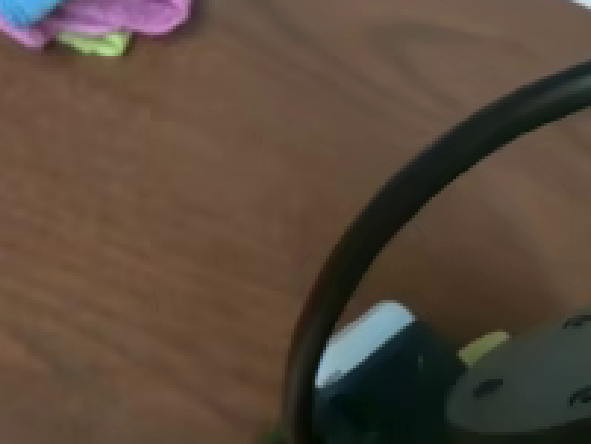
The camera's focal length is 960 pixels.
Camera-to-surface at (542,345) range (centimeters)? A rough figure will do. Reply in plain English.
In camera coordinates, the surface at (542,345) has a depth of 19 cm.
How much distance separates the camera from the surface at (374,289) (centimeters)? A rough figure will do. Reply in plain English.
The estimated depth of the surface at (374,289) from the camera is 48 cm.
Quick one: the surface at (157,160) or the surface at (104,407), which is farther out from the camera? Reply in plain English.
Given the surface at (104,407) and the surface at (157,160), the farther one from the lens is the surface at (157,160).
Determine the distance from the surface at (133,110) to the surface at (157,160). Measure in centimeters. A rough figure will do. Reply in plain English.
The vector from the surface at (133,110) to the surface at (157,160) has a length of 3 cm.
What is the true 3D distance from the surface at (157,251) to the surface at (104,407) (centimeters)? A rough figure will do. Reply in plain English.
The Euclidean distance from the surface at (157,251) to the surface at (104,407) measures 8 cm.
Could you estimate how far the surface at (133,110) is from the camera (centimeters)? A rough figure will do. Reply in plain English.
The surface at (133,110) lies at roughly 50 cm from the camera.
